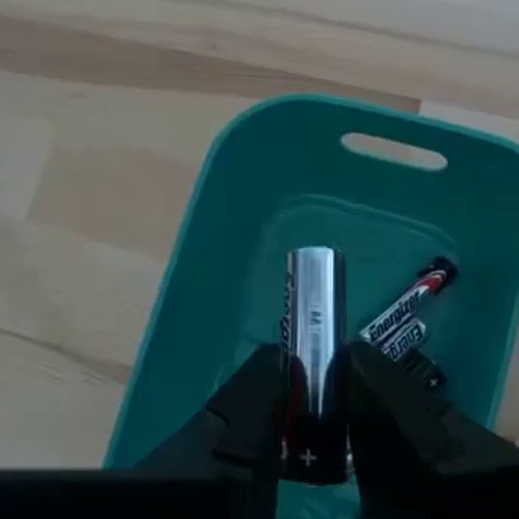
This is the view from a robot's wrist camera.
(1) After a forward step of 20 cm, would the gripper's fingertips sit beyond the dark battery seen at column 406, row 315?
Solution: yep
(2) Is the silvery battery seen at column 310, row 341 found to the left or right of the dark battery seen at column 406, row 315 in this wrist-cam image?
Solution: left
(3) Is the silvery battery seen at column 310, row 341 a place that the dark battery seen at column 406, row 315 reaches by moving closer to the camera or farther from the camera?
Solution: closer
